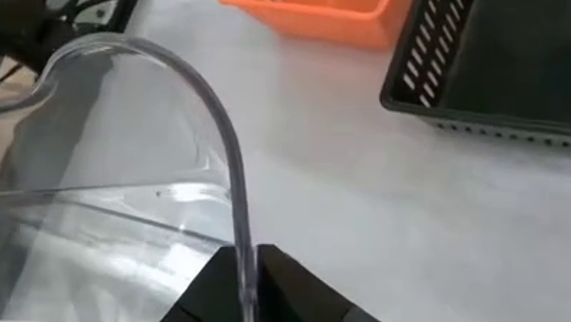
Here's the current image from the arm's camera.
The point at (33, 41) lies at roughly 0.356 m from the camera.
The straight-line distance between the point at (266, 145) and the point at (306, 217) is 0.062 m.
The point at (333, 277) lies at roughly 0.281 m from the camera.
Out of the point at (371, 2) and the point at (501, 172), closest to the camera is the point at (501, 172).
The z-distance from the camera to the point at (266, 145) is 0.332 m.
